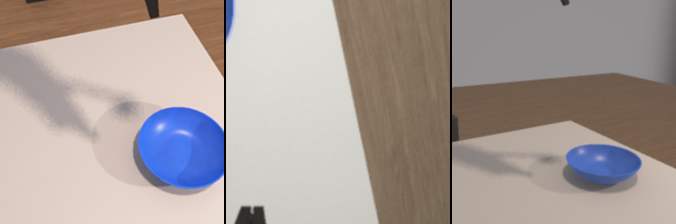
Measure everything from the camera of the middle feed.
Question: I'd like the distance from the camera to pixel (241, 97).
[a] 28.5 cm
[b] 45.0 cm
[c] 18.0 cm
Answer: [b] 45.0 cm

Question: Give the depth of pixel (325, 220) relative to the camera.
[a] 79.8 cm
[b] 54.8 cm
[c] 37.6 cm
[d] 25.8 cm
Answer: [b] 54.8 cm

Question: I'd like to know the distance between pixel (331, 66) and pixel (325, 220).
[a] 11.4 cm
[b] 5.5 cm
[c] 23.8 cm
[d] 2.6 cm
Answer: [c] 23.8 cm

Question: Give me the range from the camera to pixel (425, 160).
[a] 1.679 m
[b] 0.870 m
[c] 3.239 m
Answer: [a] 1.679 m

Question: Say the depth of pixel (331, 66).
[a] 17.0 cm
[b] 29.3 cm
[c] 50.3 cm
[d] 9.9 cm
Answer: [c] 50.3 cm

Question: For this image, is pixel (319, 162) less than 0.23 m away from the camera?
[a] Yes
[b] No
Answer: [b] No

